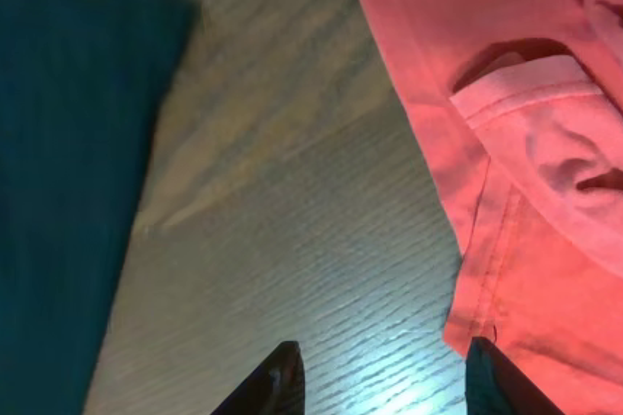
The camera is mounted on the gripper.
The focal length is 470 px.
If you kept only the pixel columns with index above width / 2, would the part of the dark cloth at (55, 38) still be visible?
no
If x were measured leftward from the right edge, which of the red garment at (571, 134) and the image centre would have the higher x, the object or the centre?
the centre
